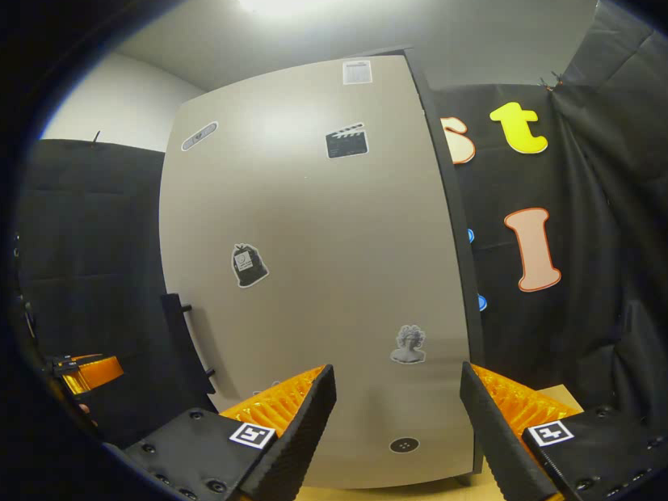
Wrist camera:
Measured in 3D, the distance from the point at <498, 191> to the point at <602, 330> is 69.8 cm.
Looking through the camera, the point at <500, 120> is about 71.2 cm away.
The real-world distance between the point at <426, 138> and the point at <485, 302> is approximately 69.4 cm.
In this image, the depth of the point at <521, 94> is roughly 67.0 cm.
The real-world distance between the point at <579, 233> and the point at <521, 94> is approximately 70.3 cm.
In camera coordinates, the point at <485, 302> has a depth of 72.0 cm.
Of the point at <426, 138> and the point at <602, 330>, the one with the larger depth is the point at <602, 330>.
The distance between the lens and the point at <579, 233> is 58.0 cm.
